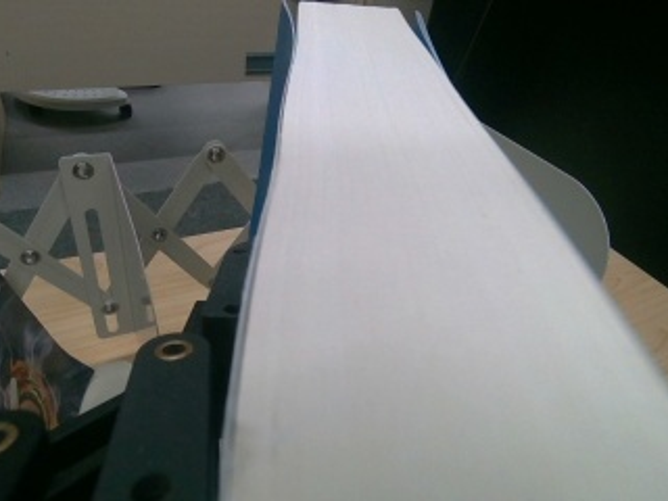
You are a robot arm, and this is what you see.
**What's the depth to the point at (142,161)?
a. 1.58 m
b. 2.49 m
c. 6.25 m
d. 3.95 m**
a.

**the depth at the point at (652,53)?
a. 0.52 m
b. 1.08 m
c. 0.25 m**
b.

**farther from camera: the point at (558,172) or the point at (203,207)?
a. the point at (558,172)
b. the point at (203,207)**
b.

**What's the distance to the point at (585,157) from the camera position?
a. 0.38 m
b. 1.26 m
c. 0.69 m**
b.

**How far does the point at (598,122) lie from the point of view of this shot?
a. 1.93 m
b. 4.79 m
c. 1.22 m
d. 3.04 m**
c.

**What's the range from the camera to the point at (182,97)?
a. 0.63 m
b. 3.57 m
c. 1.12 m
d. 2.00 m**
d.

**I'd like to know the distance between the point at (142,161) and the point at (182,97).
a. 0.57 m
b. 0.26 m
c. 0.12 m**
a.

